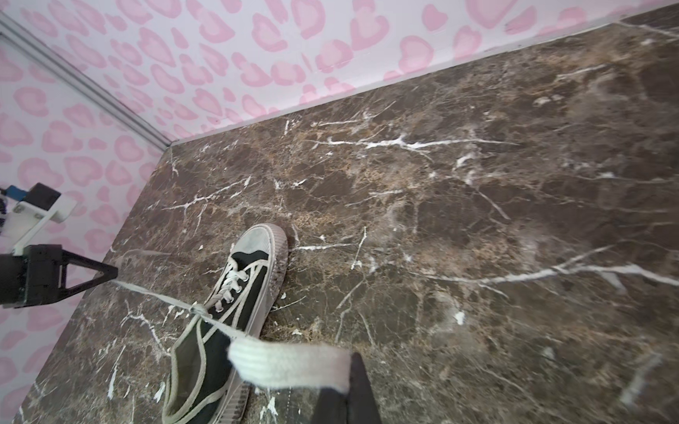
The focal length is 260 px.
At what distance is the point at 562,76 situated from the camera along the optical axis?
30.6 cm

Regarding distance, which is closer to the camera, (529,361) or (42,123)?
(529,361)

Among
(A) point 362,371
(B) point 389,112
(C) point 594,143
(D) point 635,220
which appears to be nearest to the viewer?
(A) point 362,371

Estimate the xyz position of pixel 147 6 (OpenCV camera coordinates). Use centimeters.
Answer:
(-34.4, -34.4, 48.6)

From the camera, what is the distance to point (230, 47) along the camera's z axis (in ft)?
1.686

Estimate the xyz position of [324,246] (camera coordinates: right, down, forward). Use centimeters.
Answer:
(-2.0, 4.5, 35.6)

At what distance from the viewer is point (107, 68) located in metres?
0.639

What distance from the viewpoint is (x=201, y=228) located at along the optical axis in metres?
0.516

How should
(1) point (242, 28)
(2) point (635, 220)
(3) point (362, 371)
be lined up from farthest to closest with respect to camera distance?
(1) point (242, 28) → (2) point (635, 220) → (3) point (362, 371)

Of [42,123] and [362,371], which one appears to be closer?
[362,371]

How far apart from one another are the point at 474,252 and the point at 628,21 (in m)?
0.316

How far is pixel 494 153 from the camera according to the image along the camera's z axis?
30.2 cm

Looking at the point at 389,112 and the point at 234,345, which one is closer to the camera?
the point at 234,345

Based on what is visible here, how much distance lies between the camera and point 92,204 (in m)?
0.708

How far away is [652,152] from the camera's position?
0.231 meters

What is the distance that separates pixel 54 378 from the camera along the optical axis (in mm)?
517

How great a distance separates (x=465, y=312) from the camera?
24.3 centimetres

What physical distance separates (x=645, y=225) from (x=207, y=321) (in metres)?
0.429

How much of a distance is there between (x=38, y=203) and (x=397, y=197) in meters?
0.471

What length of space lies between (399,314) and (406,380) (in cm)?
5.6

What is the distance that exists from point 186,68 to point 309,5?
32.7 cm

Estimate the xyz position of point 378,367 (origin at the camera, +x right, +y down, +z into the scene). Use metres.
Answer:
(0.039, 0.147, 0.256)

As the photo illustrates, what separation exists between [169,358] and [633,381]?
526 mm
